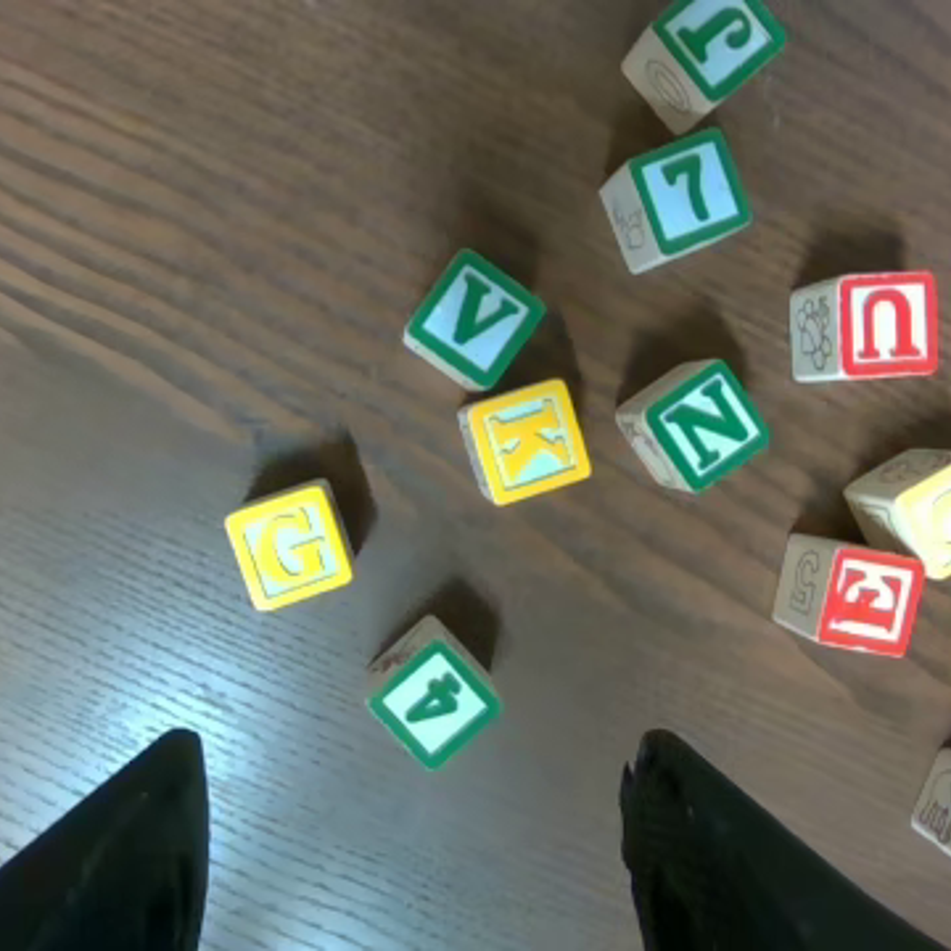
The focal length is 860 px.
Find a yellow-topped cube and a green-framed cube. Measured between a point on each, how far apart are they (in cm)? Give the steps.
Yellow-topped cube: pixel (283, 529), depth ≈ 24.7 cm
Green-framed cube: pixel (476, 318), depth ≈ 24.6 cm
Offset in the image plane ≈ 8.2 cm
Depth offset = 24.7 - 24.6 = 0.1 cm
Straight-line distance = sqrt(offset in the image plane^2 + depth offset^2) = sqrt(8.2^2 + 0.1^2) = 8.2 cm
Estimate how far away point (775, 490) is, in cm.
28.5
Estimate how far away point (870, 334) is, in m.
0.25
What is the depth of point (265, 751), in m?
0.28
